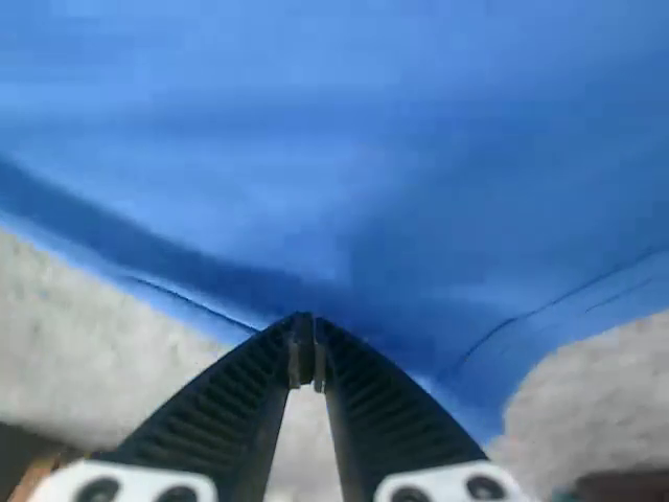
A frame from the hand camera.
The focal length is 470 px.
Of the two, the surface at (303,104) and the surface at (119,196), which is closest to the camera?

The surface at (303,104)

How far apart are the blue shirt at (366,137) and the surface at (317,24) in real space, point to point?

Approximately 1.1in

What's the depth to the blue shirt at (366,137)?

Approximately 4.4in

How far away does the surface at (156,183) sit from the point where this was shot?

Approximately 5.1in

